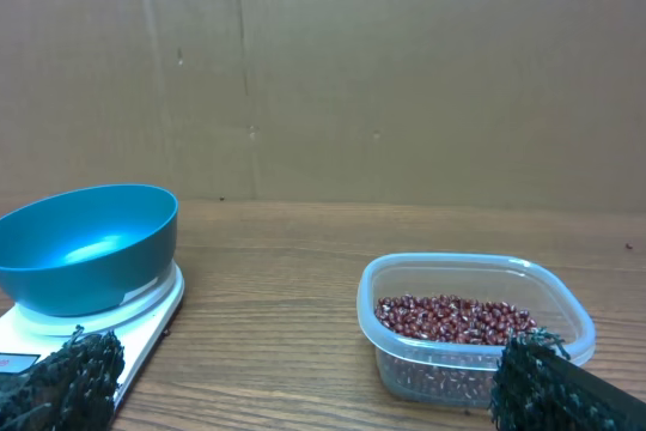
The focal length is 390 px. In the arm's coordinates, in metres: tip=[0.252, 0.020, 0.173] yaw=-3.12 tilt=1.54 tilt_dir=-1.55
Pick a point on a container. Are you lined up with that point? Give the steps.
Container: at (434, 371)
Going straight down, the gripper lands: below the image
Offset right in the image ≈ 0.077 m
Offset up in the image ≈ 0.114 m
Image right, in the arm's axes = (cos(yaw), sin(yaw)) = (cos(-3.12), sin(-3.12)) = (-1.000, -0.022)
Image up, in the arm's axes = (-sin(yaw), cos(yaw)) = (0.022, -1.000)
Move = offset right × image right + offset up × image up = 0.077 × (-1.000, -0.022) + 0.114 × (0.022, -1.000) = (-0.074, -0.116) m
New position = tip + move = (0.252, 0.020) + (-0.074, -0.116) = (0.178, -0.096) m
Distance to move = √((-0.074)² + (-0.116)²) = 0.138 m
Lined up (within 0.02 m)? 0.138 ≥ 0.02, so no
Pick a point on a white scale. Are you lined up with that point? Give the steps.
White scale: at (28, 334)
Going straight down, the gripper lands: below the image
Offset right in the image ≈ -0.252 m
Offset up in the image ≈ 0.182 m
Image right, in the arm's axes = (cos(yaw), sin(yaw)) = (cos(-3.12), sin(-3.12)) = (-1.000, -0.022)
Image up, in the arm's axes = (-sin(yaw), cos(yaw)) = (0.022, -1.000)
Move = offset right × image right + offset up × image up = -0.252 × (-1.000, -0.022) + 0.182 × (0.022, -1.000) = (0.256, -0.176) m
New position = tip + move = (0.252, 0.020) + (0.256, -0.176) = (0.508, -0.156) m
Distance to move = √(0.256² + (-0.176)²) = 0.311 m
Lined up (within 0.02 m)? 0.311 ≥ 0.02, so no
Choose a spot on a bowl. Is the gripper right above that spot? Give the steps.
Bowl: at (73, 250)
Going straight down, the gripper lands: below the image
Offset right in the image ≈ -0.263 m
Offset up in the image ≈ 0.285 m
Image right, in the arm's axes = (cos(yaw), sin(yaw)) = (cos(-3.12), sin(-3.12)) = (-1.000, -0.022)
Image up, in the arm's axes = (-sin(yaw), cos(yaw)) = (0.022, -1.000)
Move = offset right × image right + offset up × image up = -0.263 × (-1.000, -0.022) + 0.285 × (0.022, -1.000) = (0.269, -0.279) m
New position = tip + move = (0.252, 0.020) + (0.269, -0.279) = (0.521, -0.259) m
Distance to move = √(0.269² + (-0.279)²) = 0.388 m
Lined up (within 0.02 m)? 0.388 ≥ 0.02, so no
